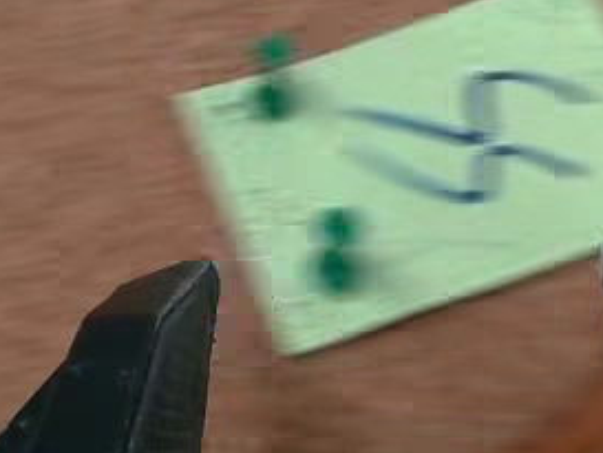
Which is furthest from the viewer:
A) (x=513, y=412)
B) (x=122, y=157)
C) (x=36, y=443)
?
(x=122, y=157)

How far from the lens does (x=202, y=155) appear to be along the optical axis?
0.15 metres

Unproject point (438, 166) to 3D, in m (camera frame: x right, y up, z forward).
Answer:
(0.023, 0.010, 0.145)

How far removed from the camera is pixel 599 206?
141 millimetres

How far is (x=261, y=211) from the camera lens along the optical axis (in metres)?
0.14

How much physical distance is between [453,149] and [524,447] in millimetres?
50

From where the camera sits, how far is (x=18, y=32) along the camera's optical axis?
0.529ft

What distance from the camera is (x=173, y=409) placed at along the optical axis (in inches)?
3.26

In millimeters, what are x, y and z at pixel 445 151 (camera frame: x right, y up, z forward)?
(24, 13, 147)

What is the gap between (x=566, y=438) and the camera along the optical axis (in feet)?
0.41

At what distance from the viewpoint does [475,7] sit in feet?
0.53

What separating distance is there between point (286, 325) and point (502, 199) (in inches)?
1.62

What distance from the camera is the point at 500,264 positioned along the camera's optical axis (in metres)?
0.14

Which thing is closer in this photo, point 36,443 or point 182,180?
point 36,443

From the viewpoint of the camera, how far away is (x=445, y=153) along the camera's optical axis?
0.480 ft

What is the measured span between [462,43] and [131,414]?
10.7 centimetres

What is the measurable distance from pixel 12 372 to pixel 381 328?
0.06 m

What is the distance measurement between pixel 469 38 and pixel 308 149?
3.7 cm

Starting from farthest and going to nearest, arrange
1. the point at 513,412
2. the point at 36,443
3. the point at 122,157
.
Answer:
1. the point at 122,157
2. the point at 513,412
3. the point at 36,443

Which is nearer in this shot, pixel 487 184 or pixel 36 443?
pixel 36 443

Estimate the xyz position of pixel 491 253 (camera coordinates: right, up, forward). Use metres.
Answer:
(0.030, -0.004, 0.138)
